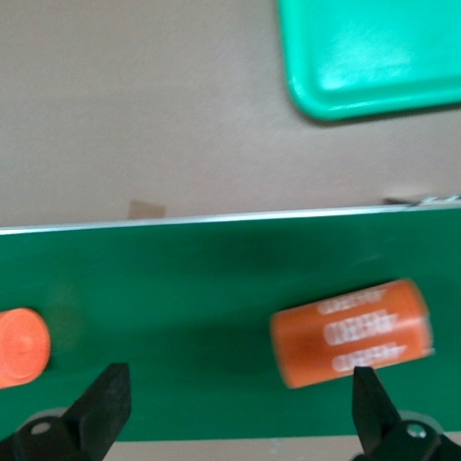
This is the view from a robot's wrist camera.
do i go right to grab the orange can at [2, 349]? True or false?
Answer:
false
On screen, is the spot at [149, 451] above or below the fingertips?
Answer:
In the image, the spot at [149, 451] is below the fingertips.
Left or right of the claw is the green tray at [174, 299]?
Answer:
Left for the green tray at [174, 299].
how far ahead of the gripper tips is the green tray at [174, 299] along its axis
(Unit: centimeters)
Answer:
Approx. 8 centimeters.
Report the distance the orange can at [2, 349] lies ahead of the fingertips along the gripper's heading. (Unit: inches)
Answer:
Estimated 2 inches.
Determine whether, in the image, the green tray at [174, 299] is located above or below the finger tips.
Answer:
The green tray at [174, 299] appears above the finger tips in the image.
